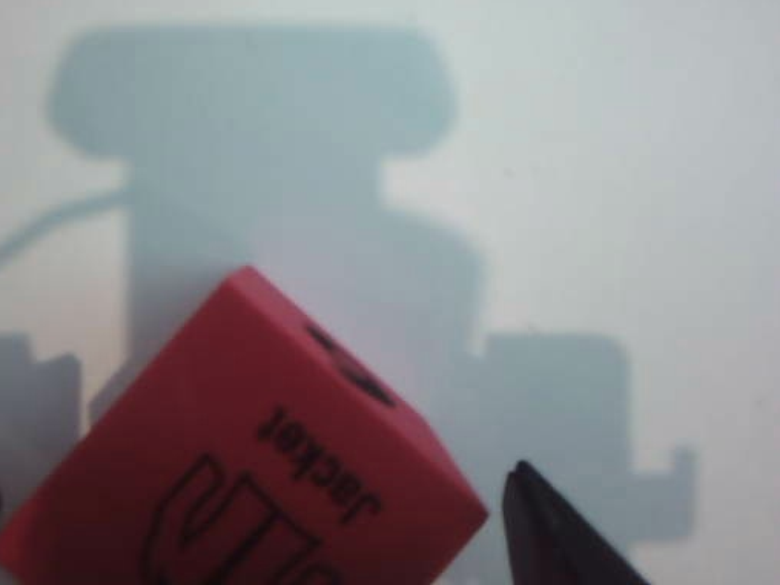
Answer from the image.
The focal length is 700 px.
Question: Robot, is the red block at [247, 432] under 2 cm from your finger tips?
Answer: yes

